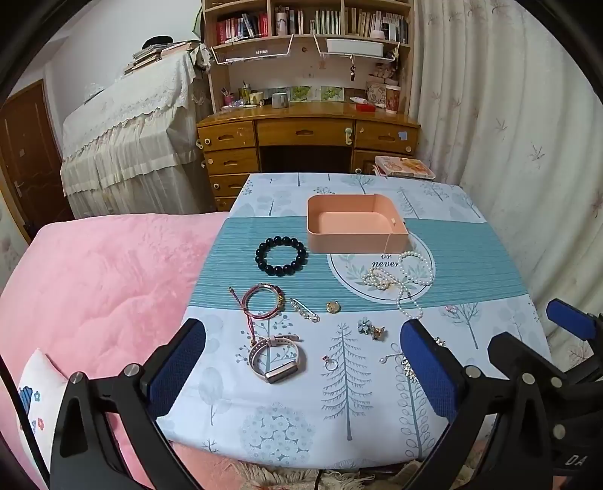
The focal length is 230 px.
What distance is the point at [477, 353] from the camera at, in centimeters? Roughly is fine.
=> 25cm.
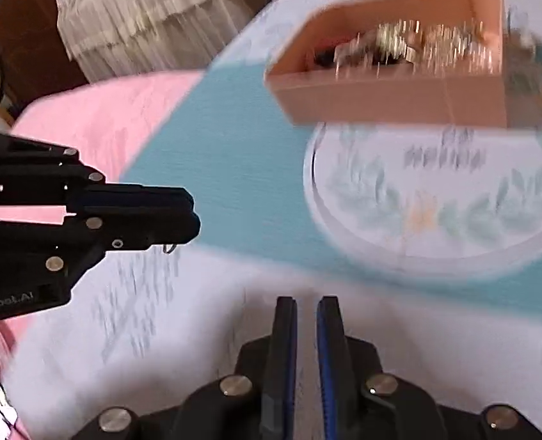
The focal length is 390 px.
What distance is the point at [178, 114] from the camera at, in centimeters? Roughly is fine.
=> 43cm.
